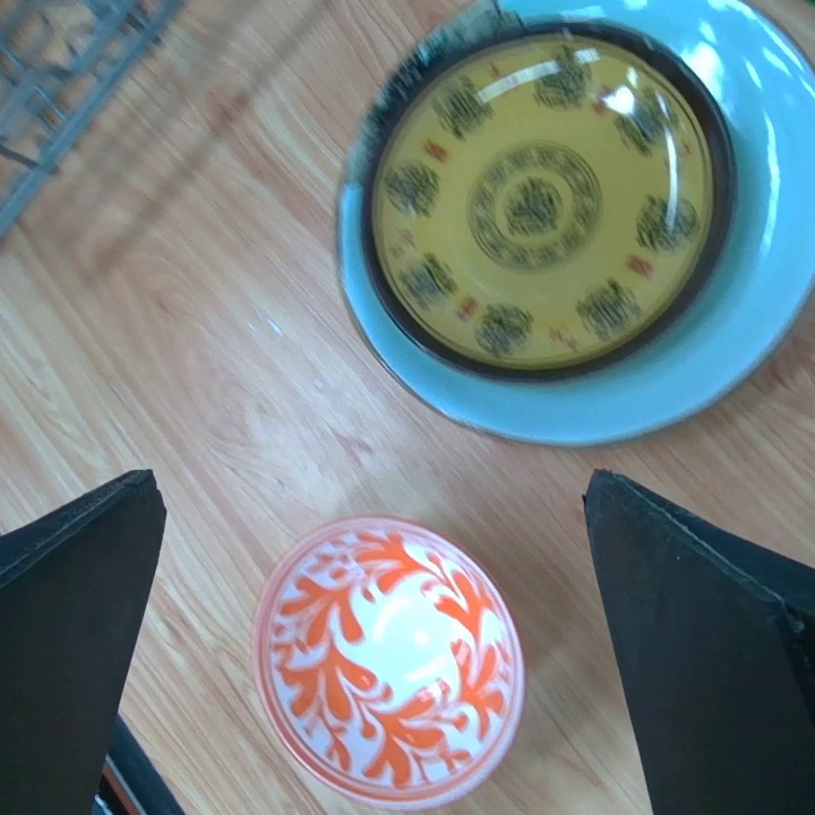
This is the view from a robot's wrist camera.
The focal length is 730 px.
Operator: Does hugging the right side of the frame give less or more clearance from the small yellow-and-dark plate at <543, 196> than hugging the left side?
Robot: less
Operator: Pushing the small yellow-and-dark plate at <543, 196> leftward: does that bring it nearer the image centre?
Robot: yes
